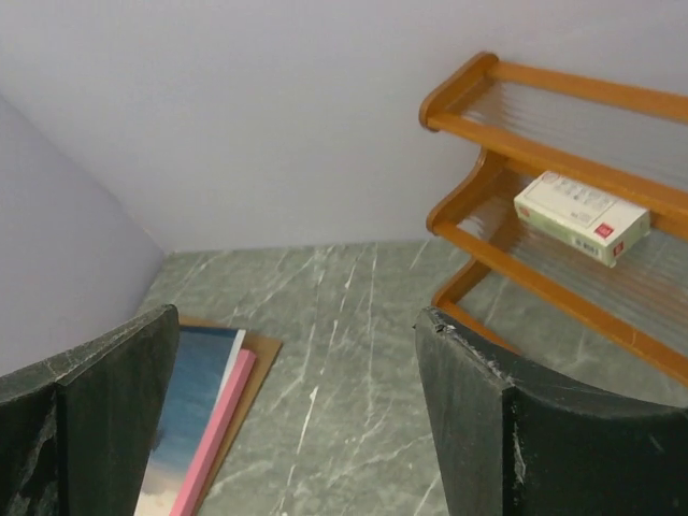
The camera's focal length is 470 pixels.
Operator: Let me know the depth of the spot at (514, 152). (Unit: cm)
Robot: I'd say 41.4 cm.
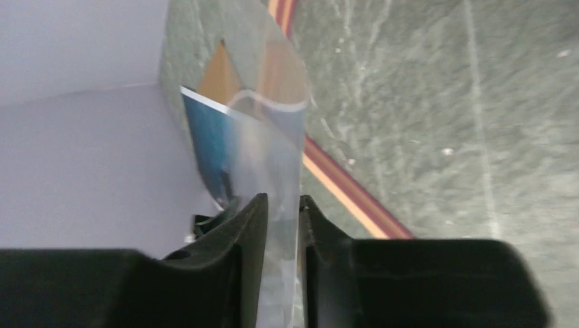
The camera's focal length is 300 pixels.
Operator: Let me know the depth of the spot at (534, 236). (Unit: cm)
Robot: I'd say 21.9 cm.
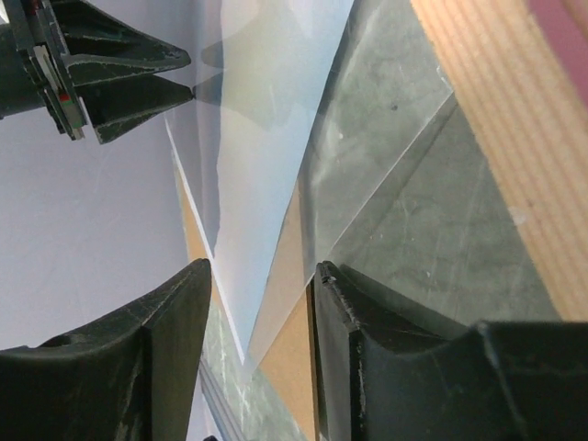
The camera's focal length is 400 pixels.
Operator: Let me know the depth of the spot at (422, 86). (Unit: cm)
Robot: I'd say 9.7 cm.
